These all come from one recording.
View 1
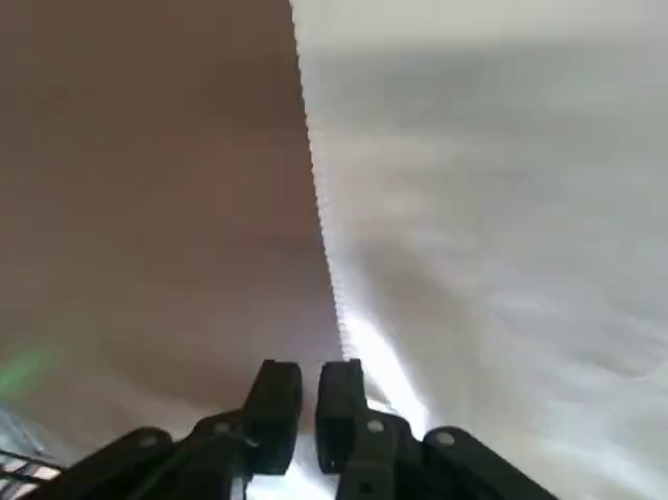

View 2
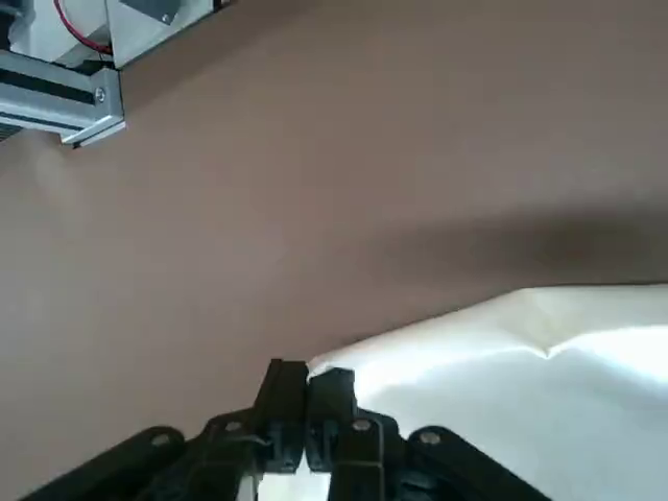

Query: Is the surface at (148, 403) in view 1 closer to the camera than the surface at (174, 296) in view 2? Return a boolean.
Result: False
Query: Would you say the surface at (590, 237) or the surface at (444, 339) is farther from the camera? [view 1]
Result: surface at (444, 339)
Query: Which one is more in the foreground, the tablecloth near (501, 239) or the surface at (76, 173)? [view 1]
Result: tablecloth near (501, 239)
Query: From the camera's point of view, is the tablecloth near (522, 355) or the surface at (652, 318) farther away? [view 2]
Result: tablecloth near (522, 355)
